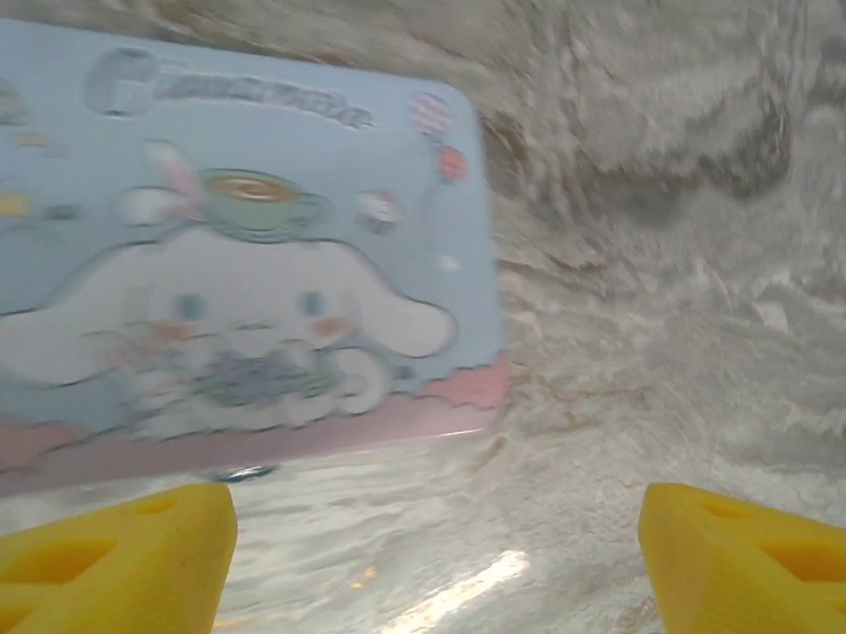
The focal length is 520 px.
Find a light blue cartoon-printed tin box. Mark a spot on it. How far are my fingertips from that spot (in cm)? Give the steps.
Where the fingertips would meet: pixel (436, 512), depth: about 9.3 cm
Light blue cartoon-printed tin box: pixel (247, 276), depth: about 15.5 cm
Forward = object depth - fingertip depth = 15.5 - 9.3 = 6.2 cm
Right of the fingertips: about -5.6 cm
Down from the fingertips: about -4.7 cm
Total distance = sqrt(forward^2 + right^2 + down^2) = sqrt(6.2^2 + (-5.6)^2 + (-4.7)^2) = 9.6 cm
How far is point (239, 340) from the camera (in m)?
0.151
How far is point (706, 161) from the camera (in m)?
0.355
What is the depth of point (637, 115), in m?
0.337
